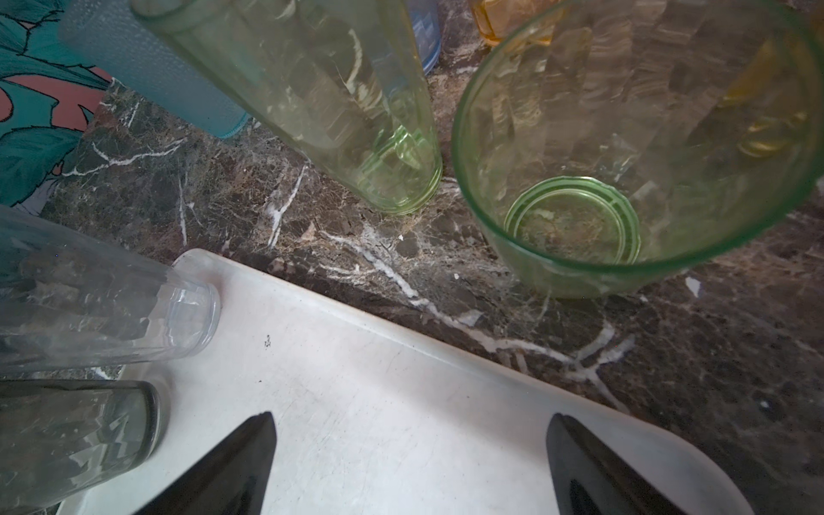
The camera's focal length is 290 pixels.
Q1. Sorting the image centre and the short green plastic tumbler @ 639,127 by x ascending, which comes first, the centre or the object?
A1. the centre

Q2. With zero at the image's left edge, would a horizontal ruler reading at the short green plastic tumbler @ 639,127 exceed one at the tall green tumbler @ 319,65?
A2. yes

